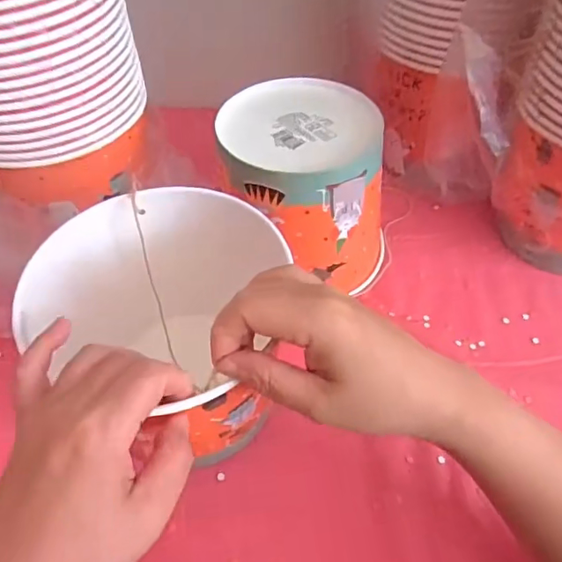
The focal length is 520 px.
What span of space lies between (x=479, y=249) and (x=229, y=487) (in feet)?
1.02

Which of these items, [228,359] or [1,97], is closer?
[228,359]

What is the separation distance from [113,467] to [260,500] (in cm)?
16.8

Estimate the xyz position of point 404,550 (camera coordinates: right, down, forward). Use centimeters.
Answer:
(7.9, 17.2, 33.1)

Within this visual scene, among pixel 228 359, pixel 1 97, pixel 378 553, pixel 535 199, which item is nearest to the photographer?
pixel 228 359

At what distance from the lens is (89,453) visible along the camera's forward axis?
211 millimetres

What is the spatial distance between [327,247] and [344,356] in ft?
0.62

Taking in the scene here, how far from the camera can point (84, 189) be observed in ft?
1.34

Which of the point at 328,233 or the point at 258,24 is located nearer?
the point at 328,233

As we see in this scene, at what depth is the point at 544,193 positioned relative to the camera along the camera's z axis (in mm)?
419

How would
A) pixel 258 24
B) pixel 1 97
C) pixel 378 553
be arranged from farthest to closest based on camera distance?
pixel 258 24
pixel 1 97
pixel 378 553

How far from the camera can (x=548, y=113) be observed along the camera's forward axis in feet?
1.25

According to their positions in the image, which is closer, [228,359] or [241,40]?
[228,359]

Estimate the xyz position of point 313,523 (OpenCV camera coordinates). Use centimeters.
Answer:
(2.1, 16.1, 34.3)

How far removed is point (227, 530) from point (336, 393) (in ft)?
0.55

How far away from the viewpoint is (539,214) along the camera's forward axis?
0.44 meters

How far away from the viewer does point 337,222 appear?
1.298 ft

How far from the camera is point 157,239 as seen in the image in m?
0.37

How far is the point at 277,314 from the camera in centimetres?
23.5

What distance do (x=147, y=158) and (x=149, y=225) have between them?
0.10m

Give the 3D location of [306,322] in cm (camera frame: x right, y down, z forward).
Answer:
(1.1, 1.9, 23.3)

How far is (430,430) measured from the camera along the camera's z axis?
0.790 feet

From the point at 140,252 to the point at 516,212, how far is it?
0.32 metres
